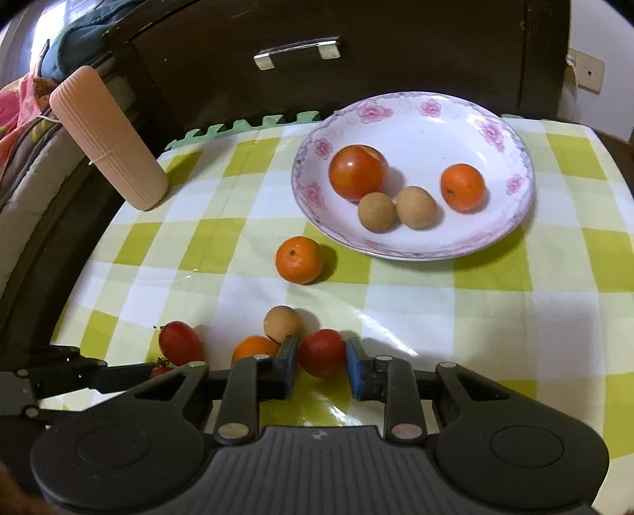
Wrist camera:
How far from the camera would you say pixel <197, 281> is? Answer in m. 0.236 m
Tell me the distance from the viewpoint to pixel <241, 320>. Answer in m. 0.207 m
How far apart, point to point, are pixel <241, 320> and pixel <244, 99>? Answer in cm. 28.0 cm
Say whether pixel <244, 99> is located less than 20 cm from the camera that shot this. Nope
